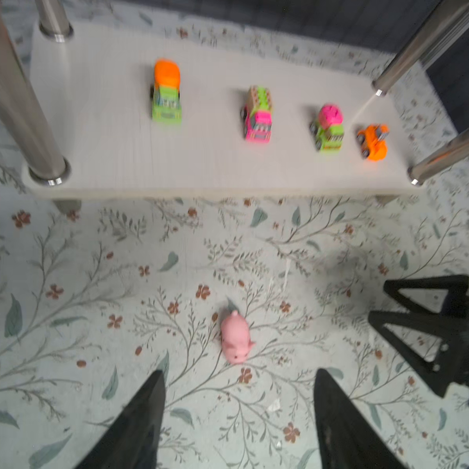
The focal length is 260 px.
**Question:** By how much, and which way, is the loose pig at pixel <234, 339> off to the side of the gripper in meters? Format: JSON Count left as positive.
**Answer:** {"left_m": 0.002}

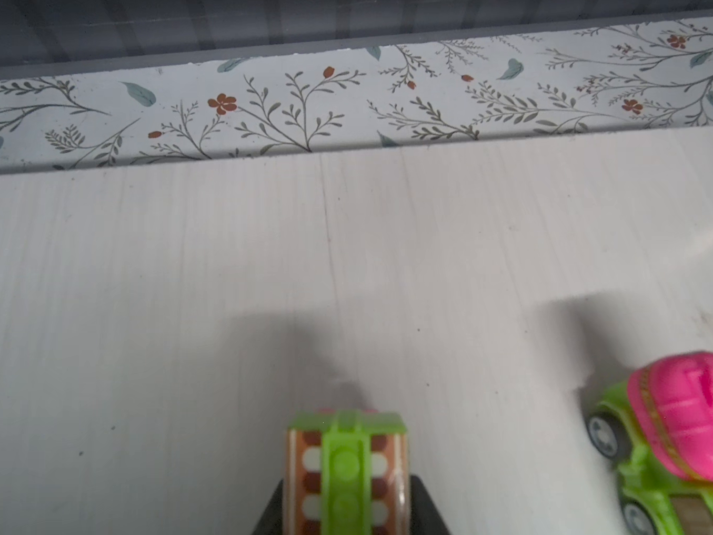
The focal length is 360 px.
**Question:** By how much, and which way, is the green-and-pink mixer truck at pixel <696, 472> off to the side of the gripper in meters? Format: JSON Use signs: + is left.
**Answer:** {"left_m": -0.087}

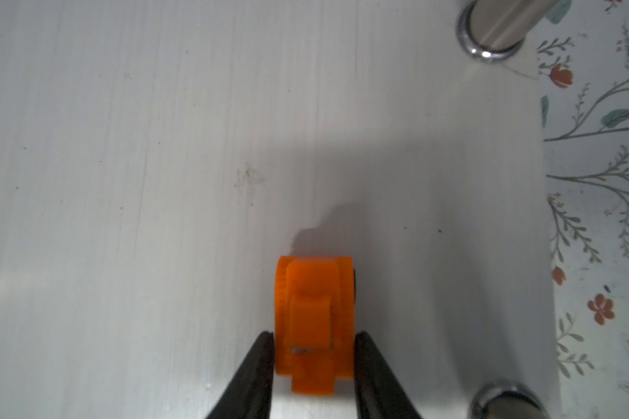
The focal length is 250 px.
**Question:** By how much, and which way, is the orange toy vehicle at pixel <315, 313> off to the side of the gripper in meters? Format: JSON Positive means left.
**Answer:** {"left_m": -0.001}

